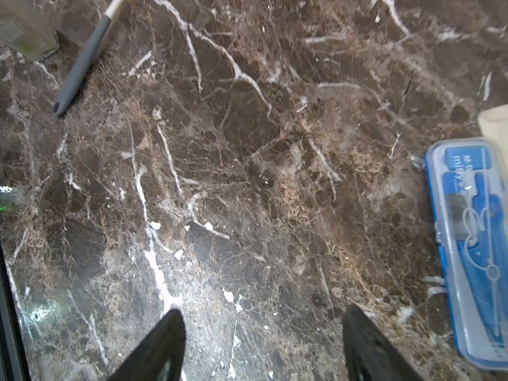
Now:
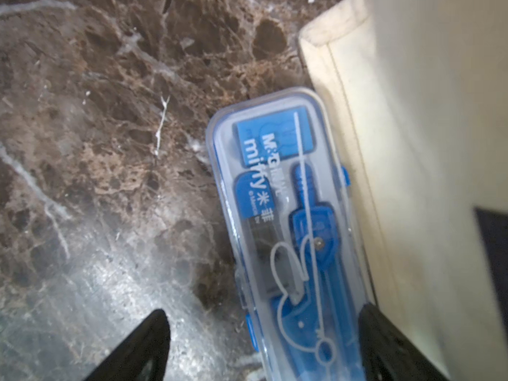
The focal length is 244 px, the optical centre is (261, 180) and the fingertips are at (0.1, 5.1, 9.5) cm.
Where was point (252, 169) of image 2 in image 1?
[454, 171]
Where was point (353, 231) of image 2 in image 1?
out of view
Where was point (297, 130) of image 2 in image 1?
[482, 156]
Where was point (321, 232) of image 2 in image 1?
[493, 208]
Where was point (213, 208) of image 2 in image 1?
[418, 190]
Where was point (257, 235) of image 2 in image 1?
[455, 202]
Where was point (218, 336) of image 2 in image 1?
[413, 260]
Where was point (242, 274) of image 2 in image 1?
[441, 223]
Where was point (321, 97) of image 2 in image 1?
[493, 144]
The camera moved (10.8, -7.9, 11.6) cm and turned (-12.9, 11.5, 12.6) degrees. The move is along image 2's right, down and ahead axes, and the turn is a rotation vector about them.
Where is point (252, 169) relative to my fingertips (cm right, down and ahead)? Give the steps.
Same point in image 1: (454, 171)
Lens distortion: small
With the camera's turn undone = (454, 171) rotated by (12.9, -11.5, -12.6) degrees = (380, 85)
Shift in x = 380 - 252 = 128 px
Pixels from centre = 380 - 261 = 119 px
Depth = (focal length * move right - pixels from centre * move ahead) / shift = (244 * 10.8 - 119 * 11.6) / 128 = (2635.2 - 1380.4) / 128 = 1254.8 / 128 = 9.8 cm
Right of the camera = (x - centre x) * depth / focal length = (252 - 261) * 9.8 / 244 = -0.4 cm
Down from the camera = (y - centre y) * depth / focal length = (169 - 180) * 9.8 / 244 = -0.4 cm
From the fingertips = (right, down, depth) - fingertips = (-0.4, -0.4, 9.8) - (0.1, 5.1, 9.5) = (-0.5, -5.5, 0.3) cm
Is that point where the fingertips would close? no
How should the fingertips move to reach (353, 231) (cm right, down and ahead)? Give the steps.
Same point in image 1: out of view, so can't triangulate
Depth ~ 10.0 cm
Right of the camera ~ 3.7 cm
Down from the camera ~ 1.9 cm
From the fingertips = (right, down, depth) - fingertips = (3.7, 1.9, 10.0) - (0.1, 5.1, 9.5) = (3.6, -3.2, 0.5) cm
Is that point where the fingertips would close? no
